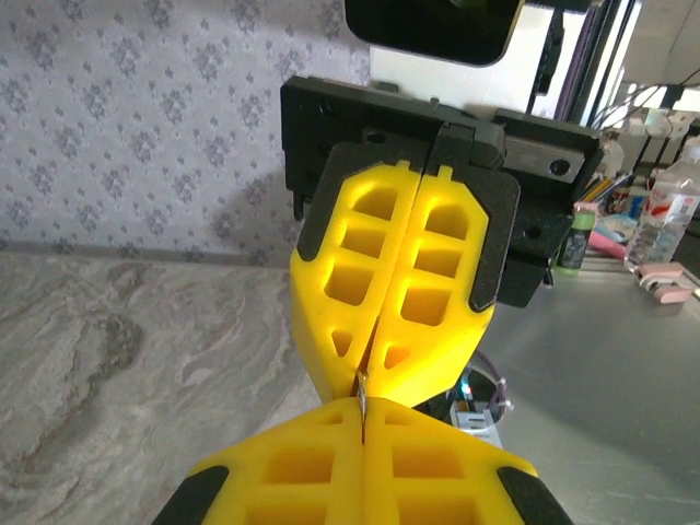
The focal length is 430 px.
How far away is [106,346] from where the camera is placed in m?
0.519

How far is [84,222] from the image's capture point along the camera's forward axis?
738mm

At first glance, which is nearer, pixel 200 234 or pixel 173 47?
pixel 173 47

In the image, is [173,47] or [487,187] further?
[173,47]

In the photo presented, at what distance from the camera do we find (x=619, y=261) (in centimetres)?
78.8

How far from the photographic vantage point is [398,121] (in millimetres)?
129

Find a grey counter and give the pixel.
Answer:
(613, 373)

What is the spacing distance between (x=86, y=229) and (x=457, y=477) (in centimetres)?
83.9

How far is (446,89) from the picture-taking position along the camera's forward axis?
14.5 cm

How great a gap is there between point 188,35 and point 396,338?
64.2cm

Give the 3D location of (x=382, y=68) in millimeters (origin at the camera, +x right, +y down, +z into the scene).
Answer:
(9, -68, 148)

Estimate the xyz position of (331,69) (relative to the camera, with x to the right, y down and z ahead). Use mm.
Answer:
(-34, -278, 613)

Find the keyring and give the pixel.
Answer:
(361, 399)

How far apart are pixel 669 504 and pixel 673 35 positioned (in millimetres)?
4291

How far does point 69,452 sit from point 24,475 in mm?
35

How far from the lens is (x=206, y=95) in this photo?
2.071ft

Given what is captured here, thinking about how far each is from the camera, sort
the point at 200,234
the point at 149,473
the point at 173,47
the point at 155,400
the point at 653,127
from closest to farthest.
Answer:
the point at 149,473 → the point at 155,400 → the point at 173,47 → the point at 200,234 → the point at 653,127

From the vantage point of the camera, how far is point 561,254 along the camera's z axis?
0.731m

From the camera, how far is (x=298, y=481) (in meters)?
0.073
